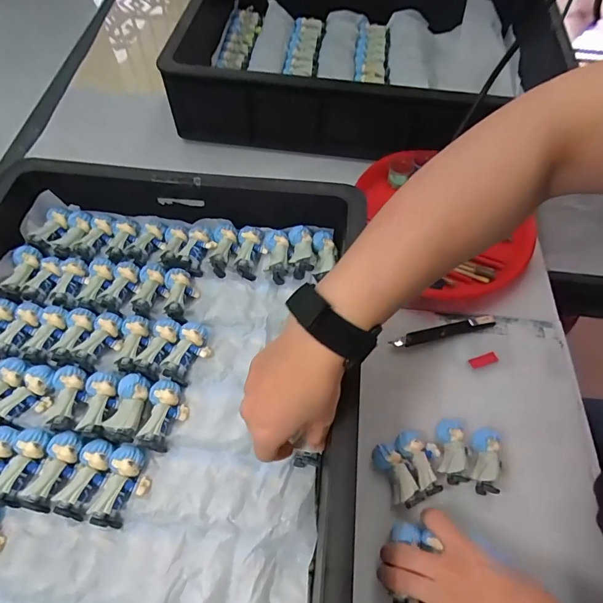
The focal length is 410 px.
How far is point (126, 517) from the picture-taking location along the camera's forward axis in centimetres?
34.7

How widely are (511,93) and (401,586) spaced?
2.616 feet

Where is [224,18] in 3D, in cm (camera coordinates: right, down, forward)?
(-14.4, -53.3, 77.9)

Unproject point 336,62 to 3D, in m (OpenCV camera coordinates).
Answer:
(0.062, -0.419, 0.726)

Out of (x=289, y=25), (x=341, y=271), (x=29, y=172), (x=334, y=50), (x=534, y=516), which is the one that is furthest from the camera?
(x=289, y=25)

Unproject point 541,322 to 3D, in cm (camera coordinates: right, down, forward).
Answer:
(29.9, 2.7, 51.7)

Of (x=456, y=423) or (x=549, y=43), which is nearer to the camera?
(x=456, y=423)

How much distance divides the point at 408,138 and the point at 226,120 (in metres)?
0.27

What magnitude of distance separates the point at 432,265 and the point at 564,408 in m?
0.32

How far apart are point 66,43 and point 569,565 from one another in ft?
3.59

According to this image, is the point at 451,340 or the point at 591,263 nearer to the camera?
the point at 451,340

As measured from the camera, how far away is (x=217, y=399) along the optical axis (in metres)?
0.40

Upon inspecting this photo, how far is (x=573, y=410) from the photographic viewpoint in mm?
458

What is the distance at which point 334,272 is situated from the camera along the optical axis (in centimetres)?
27.5

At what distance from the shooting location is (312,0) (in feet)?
3.18

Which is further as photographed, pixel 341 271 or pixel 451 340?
pixel 451 340

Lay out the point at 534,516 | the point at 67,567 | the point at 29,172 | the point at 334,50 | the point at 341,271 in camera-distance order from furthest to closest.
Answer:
the point at 334,50 > the point at 29,172 > the point at 534,516 > the point at 67,567 > the point at 341,271

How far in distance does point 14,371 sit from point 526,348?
54.7 centimetres

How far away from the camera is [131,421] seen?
363 mm

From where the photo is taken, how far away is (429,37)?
2.594 ft

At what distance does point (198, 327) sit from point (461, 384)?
0.971 feet

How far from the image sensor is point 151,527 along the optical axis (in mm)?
343

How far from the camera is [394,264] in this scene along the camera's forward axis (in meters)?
0.26
